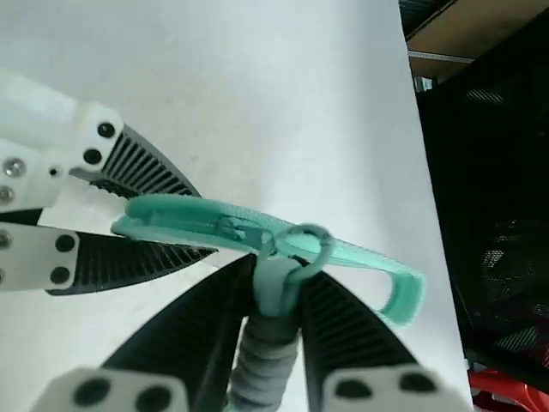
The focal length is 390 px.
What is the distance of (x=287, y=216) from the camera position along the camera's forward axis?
392mm

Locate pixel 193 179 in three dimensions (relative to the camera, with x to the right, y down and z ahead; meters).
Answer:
(-0.080, -0.024, 0.345)

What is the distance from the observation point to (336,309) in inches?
4.15

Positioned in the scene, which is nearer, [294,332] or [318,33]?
[294,332]

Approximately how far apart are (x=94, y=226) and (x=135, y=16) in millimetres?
183

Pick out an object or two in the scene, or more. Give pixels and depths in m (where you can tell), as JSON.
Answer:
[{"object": "zip-pull cord", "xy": [273, 291]}, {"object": "pouch", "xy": [258, 236], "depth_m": 0.139}]

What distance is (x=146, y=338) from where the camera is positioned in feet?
0.30

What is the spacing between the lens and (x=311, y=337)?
96 mm

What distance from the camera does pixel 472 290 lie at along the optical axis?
0.55m

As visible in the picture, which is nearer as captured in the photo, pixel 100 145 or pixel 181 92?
pixel 100 145

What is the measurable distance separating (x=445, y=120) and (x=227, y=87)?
1.298ft

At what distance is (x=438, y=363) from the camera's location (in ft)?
1.58

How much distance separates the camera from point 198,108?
355 millimetres

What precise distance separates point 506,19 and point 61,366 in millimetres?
1322

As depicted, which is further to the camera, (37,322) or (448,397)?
(37,322)

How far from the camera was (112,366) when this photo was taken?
8.1 centimetres

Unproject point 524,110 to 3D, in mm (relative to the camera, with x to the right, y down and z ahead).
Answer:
(310, -123, 497)

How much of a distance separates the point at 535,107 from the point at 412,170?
171 mm
